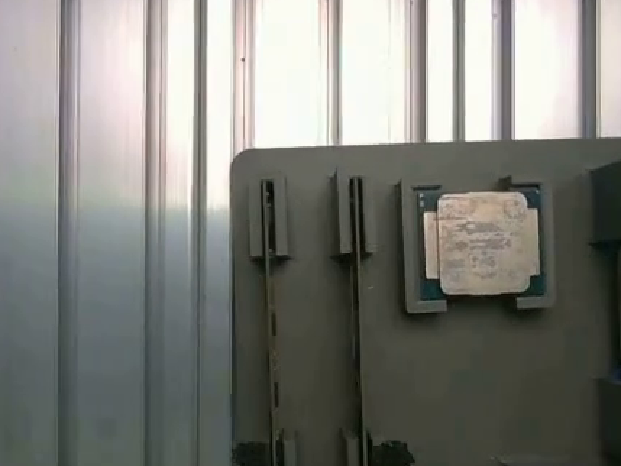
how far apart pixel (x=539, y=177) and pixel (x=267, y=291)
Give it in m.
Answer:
approx 0.126 metres
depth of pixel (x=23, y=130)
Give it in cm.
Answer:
25.9 centimetres, roughly.
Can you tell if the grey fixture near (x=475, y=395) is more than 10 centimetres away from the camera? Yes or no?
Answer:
yes
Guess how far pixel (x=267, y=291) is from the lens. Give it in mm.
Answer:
Maybe 243 millimetres.
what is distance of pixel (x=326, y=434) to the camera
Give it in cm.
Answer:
Approximately 24.4 centimetres.
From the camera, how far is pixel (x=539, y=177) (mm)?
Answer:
Its depth is about 250 millimetres.
